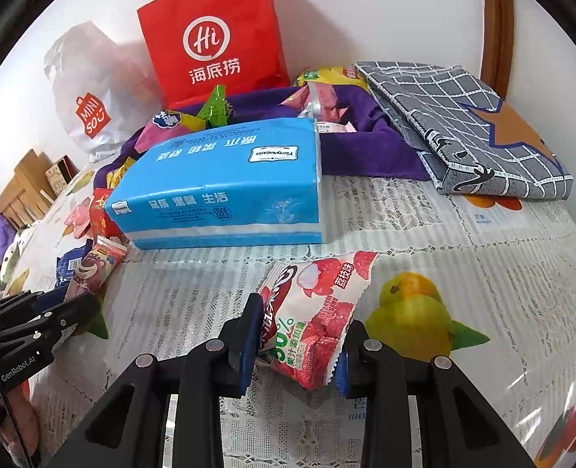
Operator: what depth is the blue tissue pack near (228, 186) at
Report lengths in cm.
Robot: It's about 12.0 centimetres away.
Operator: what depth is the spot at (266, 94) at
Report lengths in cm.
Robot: It's about 33.2 centimetres away.
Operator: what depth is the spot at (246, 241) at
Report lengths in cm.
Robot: It's about 15.7 centimetres away.
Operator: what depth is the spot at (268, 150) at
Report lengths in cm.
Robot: It's about 13.0 centimetres away.
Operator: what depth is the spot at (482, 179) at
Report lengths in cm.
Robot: It's about 14.2 centimetres away.
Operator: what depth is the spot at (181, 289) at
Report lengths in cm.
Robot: It's about 14.4 centimetres away.
